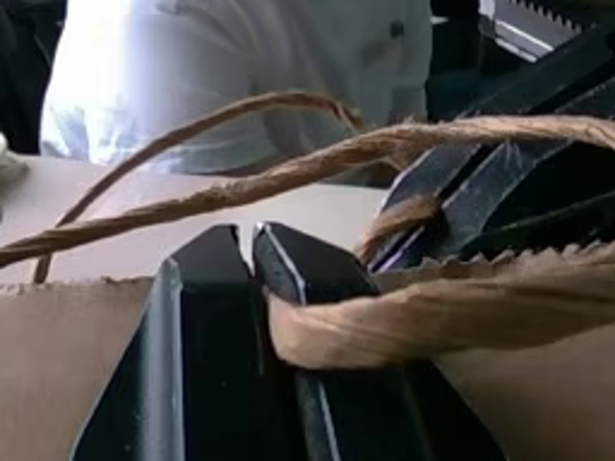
How far from the camera would you say the surface at (287, 30) is, in cm?
84.4cm

Tell which is farther away: the surface at (301, 416) or the surface at (82, 80).
The surface at (82, 80)

Quick one: how much further out is the white shirt at (219, 15) than the surface at (399, 438), in cm?
73.8cm

How far back from the lens is the surface at (258, 385), in cm?
6.6cm

